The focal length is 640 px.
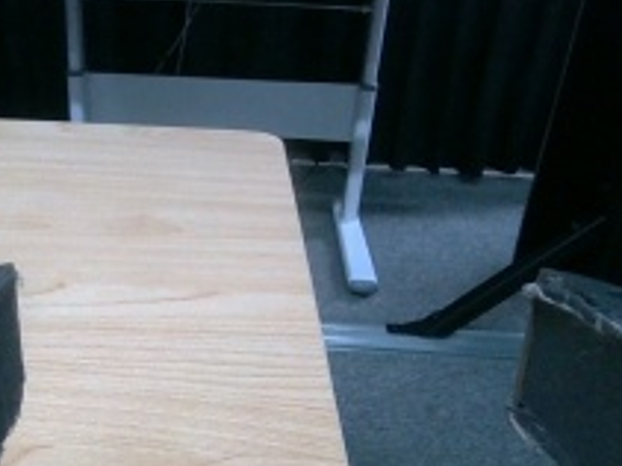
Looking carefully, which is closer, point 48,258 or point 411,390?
point 48,258

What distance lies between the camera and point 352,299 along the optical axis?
1.47 meters

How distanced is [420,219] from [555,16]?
81.4 cm

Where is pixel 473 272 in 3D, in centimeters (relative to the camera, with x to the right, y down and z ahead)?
(39.1, 10.2, 166.8)

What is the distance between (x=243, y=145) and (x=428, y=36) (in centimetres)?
180.6

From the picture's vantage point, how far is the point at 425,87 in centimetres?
220.0

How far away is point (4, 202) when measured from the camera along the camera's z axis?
331mm

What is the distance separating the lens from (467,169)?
2.33 meters

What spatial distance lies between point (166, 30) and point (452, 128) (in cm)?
99.9

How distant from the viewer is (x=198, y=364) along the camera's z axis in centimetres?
22.4

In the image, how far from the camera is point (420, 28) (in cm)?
211.8

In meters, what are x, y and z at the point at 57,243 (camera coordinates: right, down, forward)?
(-0.122, 0.005, 0.296)

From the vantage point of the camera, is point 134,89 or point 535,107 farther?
point 535,107

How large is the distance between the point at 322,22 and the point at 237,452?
1989mm

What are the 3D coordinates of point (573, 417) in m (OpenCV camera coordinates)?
(0.033, 0.024, 0.088)

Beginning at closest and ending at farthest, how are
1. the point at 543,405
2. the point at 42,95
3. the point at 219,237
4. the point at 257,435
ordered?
the point at 543,405, the point at 257,435, the point at 219,237, the point at 42,95

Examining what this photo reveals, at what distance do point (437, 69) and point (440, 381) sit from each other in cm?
125.4

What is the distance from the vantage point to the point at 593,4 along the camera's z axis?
119.3 centimetres

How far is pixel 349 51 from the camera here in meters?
2.10

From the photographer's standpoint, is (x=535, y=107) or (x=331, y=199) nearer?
(x=331, y=199)

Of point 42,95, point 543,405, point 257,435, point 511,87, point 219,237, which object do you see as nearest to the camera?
point 543,405

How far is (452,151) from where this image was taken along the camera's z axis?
231.4cm

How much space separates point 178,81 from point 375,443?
97.3 centimetres
